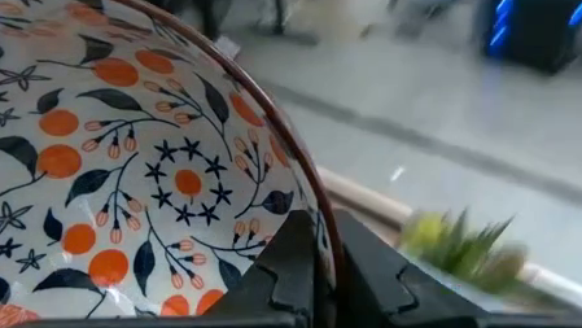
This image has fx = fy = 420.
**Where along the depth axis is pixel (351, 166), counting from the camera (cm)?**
208 cm

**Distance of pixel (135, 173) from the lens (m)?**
0.14 m

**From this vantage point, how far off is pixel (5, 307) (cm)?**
13 cm

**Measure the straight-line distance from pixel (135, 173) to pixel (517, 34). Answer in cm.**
318 cm

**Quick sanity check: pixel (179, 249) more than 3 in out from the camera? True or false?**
True

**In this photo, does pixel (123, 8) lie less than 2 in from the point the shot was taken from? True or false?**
False

